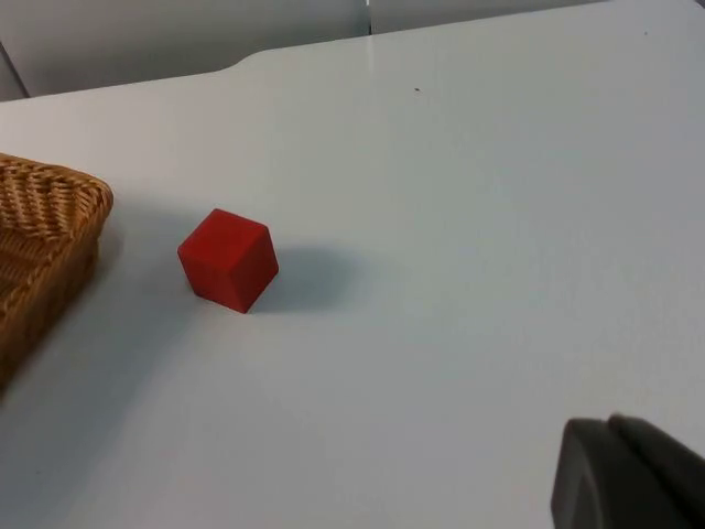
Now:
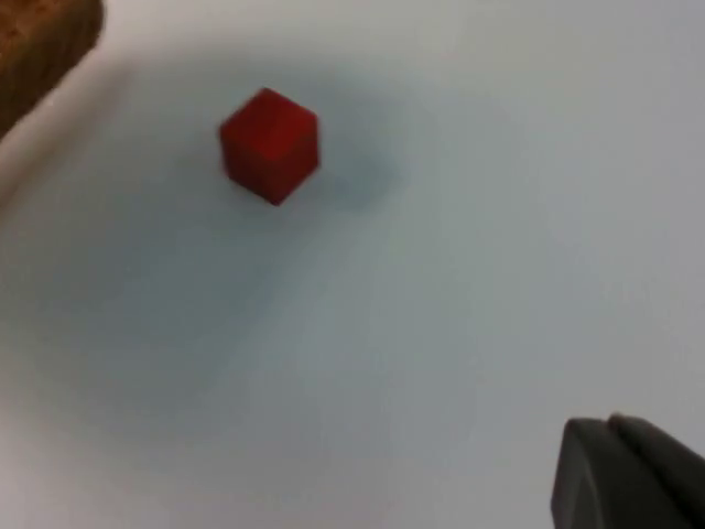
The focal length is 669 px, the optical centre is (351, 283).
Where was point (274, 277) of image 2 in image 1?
[248, 379]
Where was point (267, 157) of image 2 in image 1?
[226, 269]
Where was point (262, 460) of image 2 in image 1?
out of view
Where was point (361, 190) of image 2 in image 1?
[320, 286]
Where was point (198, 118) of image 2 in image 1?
[162, 245]
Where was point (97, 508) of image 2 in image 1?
out of view
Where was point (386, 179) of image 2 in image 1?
[341, 273]
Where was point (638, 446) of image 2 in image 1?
on the gripper
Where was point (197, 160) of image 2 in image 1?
[164, 283]
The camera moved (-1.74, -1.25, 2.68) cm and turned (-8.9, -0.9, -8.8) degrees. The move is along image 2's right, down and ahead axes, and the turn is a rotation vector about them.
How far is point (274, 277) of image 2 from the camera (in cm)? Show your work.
In image 1: (248, 379)
Lens distortion: small
Without the rotation = (248, 379) rotated by (8.9, 0.9, 8.8) degrees = (254, 259)
Disparity in x = 254 - 274 = -20 px
Pixels from centre = 254 - 351 = -97 px
Depth = (focal length * move right - pixels from centre * move ahead) / disparity = (669 * (-1.74) - (-97) * 2.68) / (-20) = (-1164.06 - (-259.96)) / (-20) = -904.1 / (-20) = 45.2 cm
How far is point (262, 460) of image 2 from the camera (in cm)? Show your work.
In image 1: out of view, so can't triangulate
Estimated depth ≈ 37.6 cm
